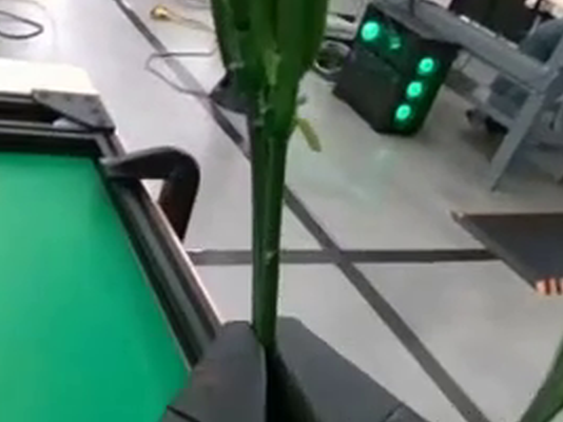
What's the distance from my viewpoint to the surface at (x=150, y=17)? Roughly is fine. About 3.61 meters
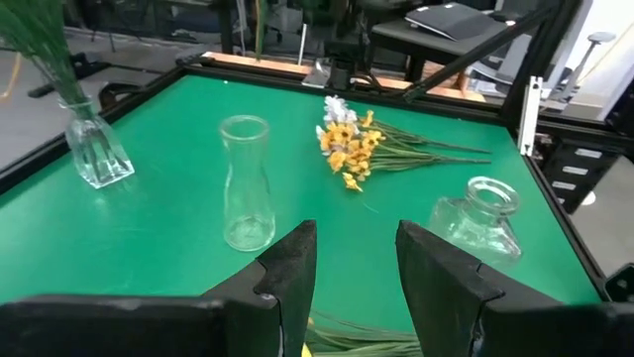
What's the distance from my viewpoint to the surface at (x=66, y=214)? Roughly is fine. About 0.38 meters
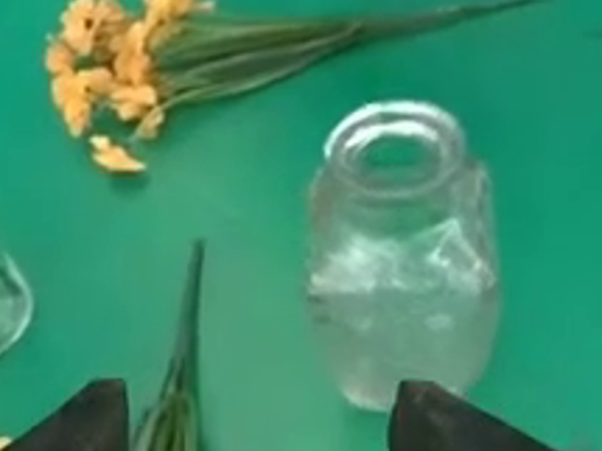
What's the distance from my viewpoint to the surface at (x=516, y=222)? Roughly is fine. About 0.45 meters
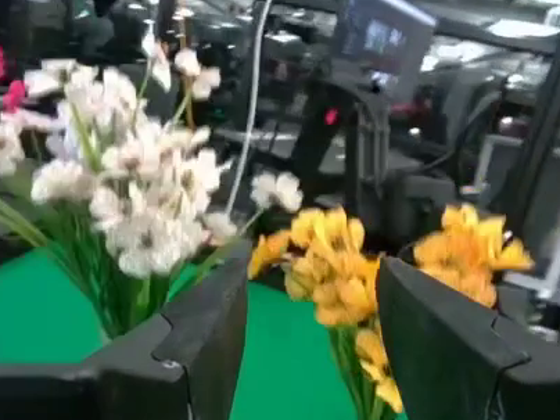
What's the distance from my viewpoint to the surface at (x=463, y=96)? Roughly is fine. About 3.27 meters
